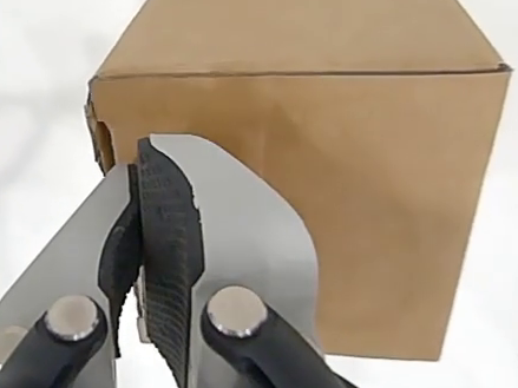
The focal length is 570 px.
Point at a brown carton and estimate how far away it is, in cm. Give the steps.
Location: (348, 81)
Edges: (91, 84), (481, 182)
Size in the image = √((481 − 91)² + (182 − 84)²) = 402 px
Real size ≈ 8.3 cm
Distance = focal length × real size ÷ size in the image = 570 × 8.3 ÷ 402 = 11.8 cm
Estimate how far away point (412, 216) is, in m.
0.122
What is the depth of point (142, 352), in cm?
30.5
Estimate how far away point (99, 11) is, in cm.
19.8
